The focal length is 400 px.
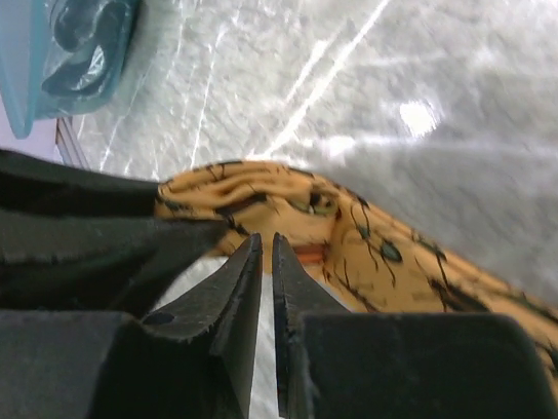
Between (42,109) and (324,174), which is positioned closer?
(324,174)

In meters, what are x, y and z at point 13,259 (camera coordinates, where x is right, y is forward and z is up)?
(-0.058, 0.088, -0.011)

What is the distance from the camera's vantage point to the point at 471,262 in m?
0.133

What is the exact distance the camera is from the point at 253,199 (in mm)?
161

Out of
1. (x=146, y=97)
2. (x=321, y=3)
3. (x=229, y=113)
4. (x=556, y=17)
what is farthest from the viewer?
(x=146, y=97)

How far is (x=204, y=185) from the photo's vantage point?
0.160 metres

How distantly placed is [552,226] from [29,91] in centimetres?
32.7

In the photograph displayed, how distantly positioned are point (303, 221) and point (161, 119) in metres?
0.186

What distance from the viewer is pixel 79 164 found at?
51.6 cm

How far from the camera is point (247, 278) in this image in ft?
0.366

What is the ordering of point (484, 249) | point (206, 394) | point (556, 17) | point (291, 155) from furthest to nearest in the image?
point (291, 155) > point (484, 249) > point (556, 17) > point (206, 394)

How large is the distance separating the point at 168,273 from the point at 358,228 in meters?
0.075

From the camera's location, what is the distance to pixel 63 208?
12.8cm

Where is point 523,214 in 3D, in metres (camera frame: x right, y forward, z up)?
(0.073, 0.119, -0.001)

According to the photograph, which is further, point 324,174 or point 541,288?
point 324,174

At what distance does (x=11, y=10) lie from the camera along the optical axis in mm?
422

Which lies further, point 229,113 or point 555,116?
point 229,113

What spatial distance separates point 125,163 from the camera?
381 mm

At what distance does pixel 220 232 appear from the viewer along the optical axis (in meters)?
0.162

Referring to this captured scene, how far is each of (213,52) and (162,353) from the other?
0.722 feet

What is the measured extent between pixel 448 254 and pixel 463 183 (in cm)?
2.5

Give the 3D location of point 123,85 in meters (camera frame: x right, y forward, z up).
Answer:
(-0.140, 0.359, 0.112)

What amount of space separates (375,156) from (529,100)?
5.7 cm
